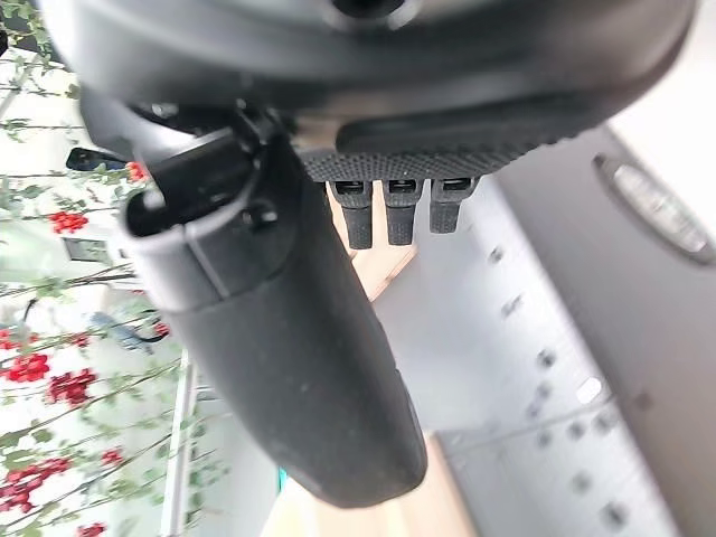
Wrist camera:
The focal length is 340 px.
farther from lens, the point at (313,198) or the point at (200,30):
The point at (313,198)
farther from lens, the point at (289,188) or the point at (471,346):
The point at (471,346)
farther from lens, the point at (473,371) or the point at (554,489):
The point at (473,371)
